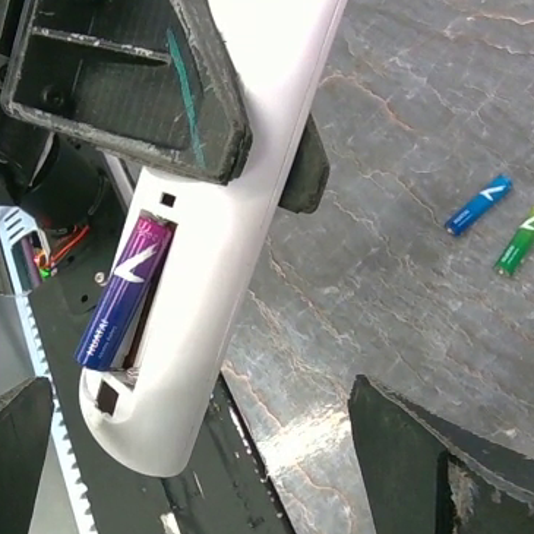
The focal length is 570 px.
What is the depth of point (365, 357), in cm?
33.1
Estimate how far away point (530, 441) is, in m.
0.28
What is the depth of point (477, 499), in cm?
8.1
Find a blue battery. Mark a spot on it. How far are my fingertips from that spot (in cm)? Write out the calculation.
Where the fingertips would meet: at (197, 390), depth ≈ 14.9 cm
Blue battery: at (499, 186), depth ≈ 32.2 cm
Ahead = object depth - fingertip depth = 32.2 - 14.9 = 17.3 cm
Right of the fingertips ≈ 16.8 cm
Down from the fingertips ≈ -9.4 cm
Distance = √(ahead² + right² + down²) = √(17.3² + 16.8² + (-9.4)²) = 25.9 cm
